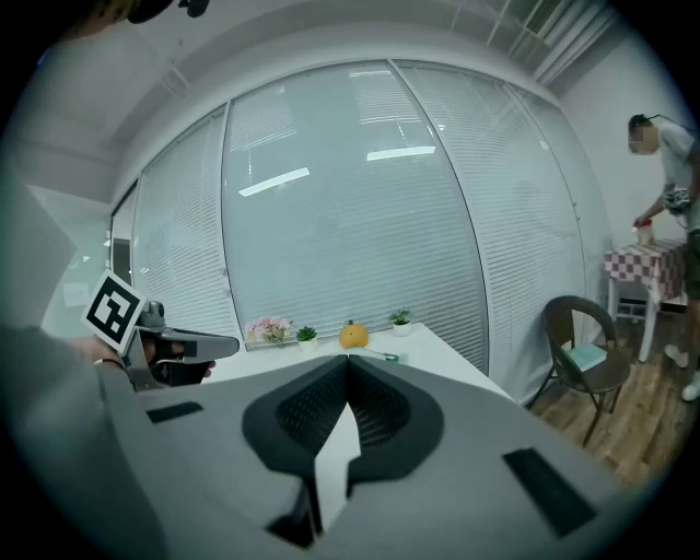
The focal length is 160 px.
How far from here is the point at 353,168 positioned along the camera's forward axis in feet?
2.007

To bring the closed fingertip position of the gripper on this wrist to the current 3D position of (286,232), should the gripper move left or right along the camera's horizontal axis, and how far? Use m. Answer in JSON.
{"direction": "left", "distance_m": 0.257}

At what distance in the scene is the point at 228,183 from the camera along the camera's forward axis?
2.079 ft

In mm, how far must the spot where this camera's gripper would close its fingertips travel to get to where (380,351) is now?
384

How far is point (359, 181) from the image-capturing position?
612mm

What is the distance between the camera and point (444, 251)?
0.603 m

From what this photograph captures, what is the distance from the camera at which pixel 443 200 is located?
23.46 inches

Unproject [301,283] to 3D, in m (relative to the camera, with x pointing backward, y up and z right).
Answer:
(-0.623, -0.026, -0.196)

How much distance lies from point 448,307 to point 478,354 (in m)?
0.293

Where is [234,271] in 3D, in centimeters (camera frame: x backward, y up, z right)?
(-63.3, 2.3, -51.2)

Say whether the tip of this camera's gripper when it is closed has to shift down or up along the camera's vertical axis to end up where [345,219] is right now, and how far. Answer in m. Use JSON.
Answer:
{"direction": "up", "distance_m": 0.276}

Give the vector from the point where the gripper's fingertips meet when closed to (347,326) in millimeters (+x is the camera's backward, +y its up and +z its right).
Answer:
(-412, -106, -8)

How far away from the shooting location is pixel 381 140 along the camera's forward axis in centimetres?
60.3

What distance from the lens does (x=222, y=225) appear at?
2.070ft

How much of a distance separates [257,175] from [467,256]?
3.235 feet

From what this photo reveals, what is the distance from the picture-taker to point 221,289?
628 millimetres

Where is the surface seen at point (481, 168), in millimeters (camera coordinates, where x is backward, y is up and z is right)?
(-569, 505, 606)

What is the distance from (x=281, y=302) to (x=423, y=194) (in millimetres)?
722

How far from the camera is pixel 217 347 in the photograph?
15.7 cm

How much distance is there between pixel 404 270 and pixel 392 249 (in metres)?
0.091

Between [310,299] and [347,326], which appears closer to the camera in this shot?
[347,326]

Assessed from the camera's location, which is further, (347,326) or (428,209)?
(428,209)

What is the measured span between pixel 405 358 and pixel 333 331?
0.316m

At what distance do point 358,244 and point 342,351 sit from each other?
0.383 metres

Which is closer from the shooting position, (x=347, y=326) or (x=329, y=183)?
(x=347, y=326)
